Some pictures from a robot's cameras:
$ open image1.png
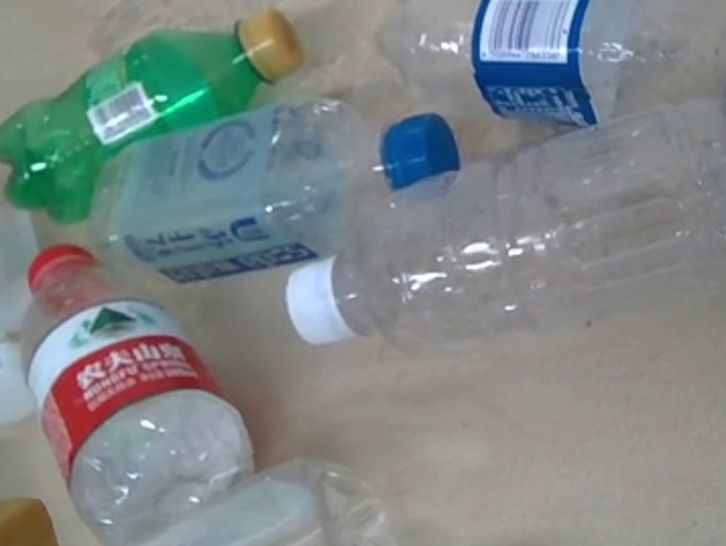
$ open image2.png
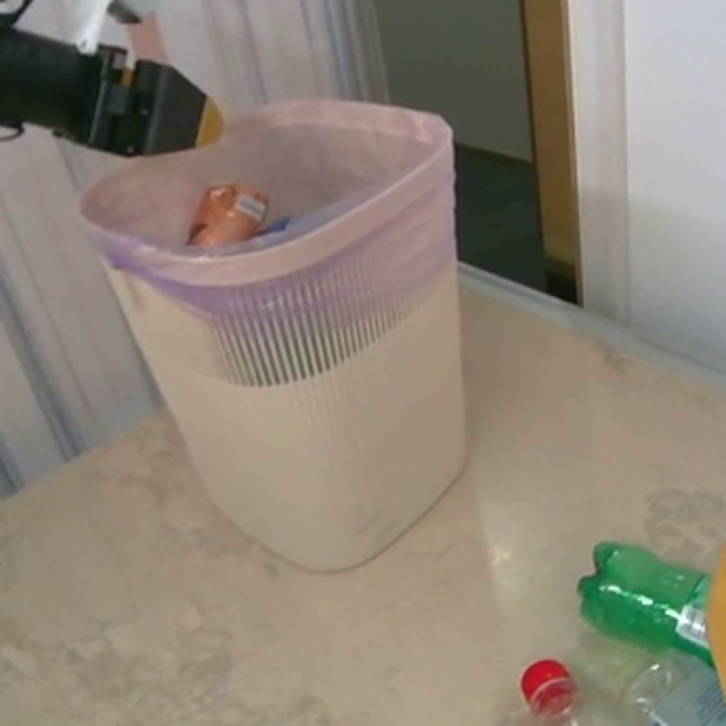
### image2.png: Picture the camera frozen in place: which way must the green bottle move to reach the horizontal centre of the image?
left

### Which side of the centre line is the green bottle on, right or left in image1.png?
left

